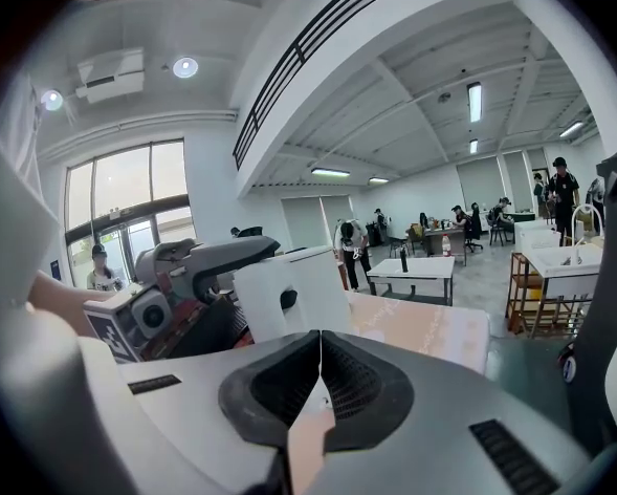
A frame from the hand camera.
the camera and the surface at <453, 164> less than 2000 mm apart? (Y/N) N
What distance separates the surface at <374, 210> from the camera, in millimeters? around 6130 mm
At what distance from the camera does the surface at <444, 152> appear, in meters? around 3.062 m
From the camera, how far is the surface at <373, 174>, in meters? around 4.770 m
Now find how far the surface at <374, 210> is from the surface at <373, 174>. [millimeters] around 1727 mm
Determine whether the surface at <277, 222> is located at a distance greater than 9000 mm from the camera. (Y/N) N
